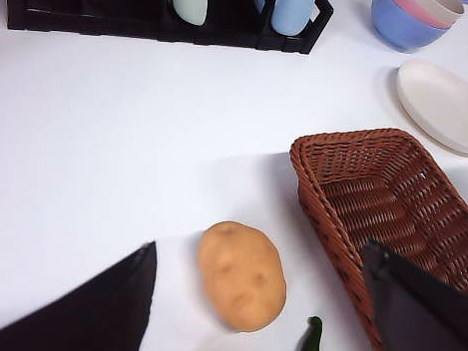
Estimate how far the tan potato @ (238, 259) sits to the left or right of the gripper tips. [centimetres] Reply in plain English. Taken left-right from the claw, the tan potato @ (238, 259) is located 1.7 cm left.
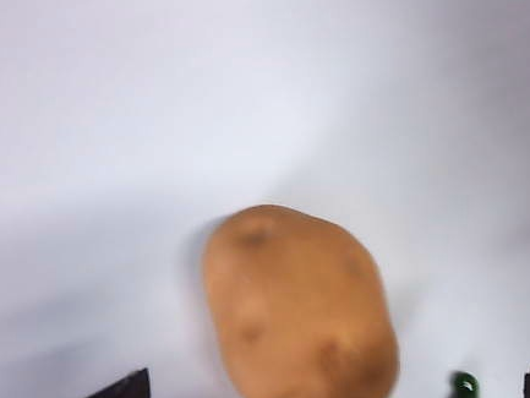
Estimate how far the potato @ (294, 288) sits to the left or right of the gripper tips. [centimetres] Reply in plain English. Taken left-right from the claw, the potato @ (294, 288) is located 1.5 cm left.
